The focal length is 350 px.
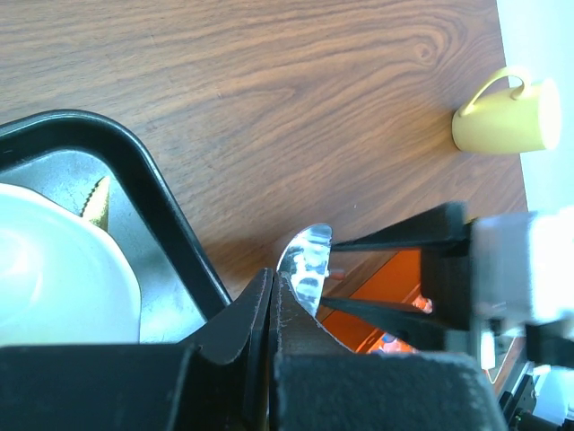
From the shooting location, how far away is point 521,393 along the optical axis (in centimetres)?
61.5

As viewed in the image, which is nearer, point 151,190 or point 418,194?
point 151,190

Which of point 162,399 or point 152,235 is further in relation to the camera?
point 152,235

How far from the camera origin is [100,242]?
0.328ft

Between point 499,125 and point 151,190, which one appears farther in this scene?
point 499,125

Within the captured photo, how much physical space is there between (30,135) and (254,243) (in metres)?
0.153

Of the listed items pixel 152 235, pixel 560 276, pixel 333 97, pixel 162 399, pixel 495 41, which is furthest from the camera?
pixel 495 41

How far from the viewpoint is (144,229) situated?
216 mm

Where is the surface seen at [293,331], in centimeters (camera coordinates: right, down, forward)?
(0.0, 2.6, 8.1)

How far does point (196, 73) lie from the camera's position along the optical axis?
23.7 centimetres

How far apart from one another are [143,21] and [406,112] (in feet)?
0.938

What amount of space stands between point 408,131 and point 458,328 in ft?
0.866

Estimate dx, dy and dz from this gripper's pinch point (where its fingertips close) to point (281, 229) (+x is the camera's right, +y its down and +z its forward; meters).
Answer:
(-0.001, -0.016, 0.136)

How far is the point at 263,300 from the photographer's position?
104 mm

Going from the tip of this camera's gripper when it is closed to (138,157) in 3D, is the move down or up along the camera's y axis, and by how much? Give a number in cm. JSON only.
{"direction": "up", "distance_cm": 5.8}

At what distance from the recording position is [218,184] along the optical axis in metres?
0.249

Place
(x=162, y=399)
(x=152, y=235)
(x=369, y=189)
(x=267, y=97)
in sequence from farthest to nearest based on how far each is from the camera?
(x=369, y=189)
(x=267, y=97)
(x=152, y=235)
(x=162, y=399)

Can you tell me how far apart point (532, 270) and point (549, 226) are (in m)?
0.019

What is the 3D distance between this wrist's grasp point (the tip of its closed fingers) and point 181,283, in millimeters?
107

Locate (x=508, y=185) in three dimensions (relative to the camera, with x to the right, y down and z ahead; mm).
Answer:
(366, -56, 589)

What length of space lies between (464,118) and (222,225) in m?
0.355

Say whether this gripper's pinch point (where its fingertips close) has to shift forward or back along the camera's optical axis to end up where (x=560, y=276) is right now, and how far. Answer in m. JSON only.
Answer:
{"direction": "back", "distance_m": 0.019}

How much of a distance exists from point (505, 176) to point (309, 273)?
503mm

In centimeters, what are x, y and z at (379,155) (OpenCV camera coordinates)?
(9.1, -6.5, 36.5)

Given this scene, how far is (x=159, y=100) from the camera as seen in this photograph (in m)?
0.222

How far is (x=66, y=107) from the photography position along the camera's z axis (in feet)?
0.624

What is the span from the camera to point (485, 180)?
531 millimetres
